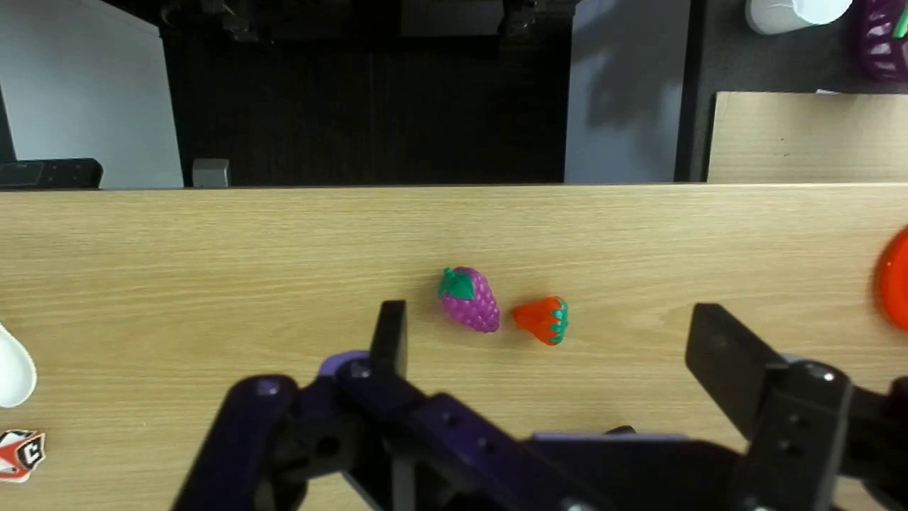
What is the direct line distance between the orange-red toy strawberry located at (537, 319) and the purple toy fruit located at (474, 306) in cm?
6.4cm
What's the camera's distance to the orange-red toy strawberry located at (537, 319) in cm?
48.4cm
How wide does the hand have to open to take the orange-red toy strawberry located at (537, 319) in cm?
5.1cm
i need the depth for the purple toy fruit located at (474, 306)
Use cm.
46.4cm
